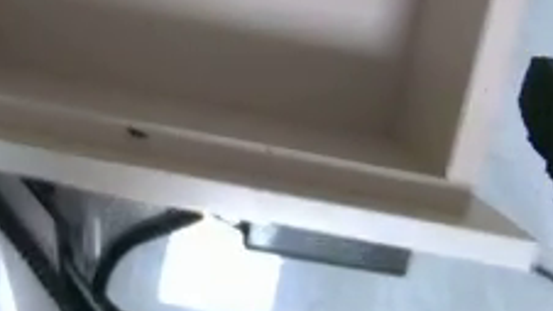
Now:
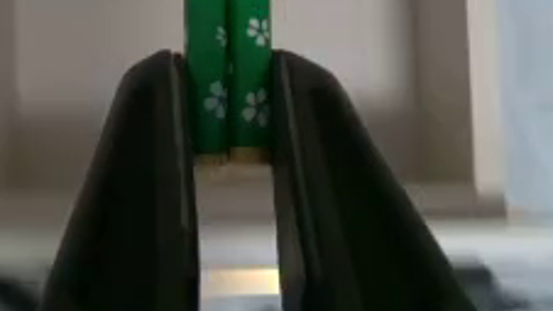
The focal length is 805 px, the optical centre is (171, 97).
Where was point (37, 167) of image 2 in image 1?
out of view
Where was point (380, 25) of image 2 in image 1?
out of view
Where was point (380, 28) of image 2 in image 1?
out of view
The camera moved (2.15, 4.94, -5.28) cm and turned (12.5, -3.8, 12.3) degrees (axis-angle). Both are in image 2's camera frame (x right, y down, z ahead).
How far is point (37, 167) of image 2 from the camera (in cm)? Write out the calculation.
Same point in image 1: out of view, so can't triangulate
Estimated depth ~ 65.3 cm
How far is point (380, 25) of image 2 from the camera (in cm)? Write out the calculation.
Same point in image 1: out of view, so can't triangulate
Estimated depth ~ 64.9 cm
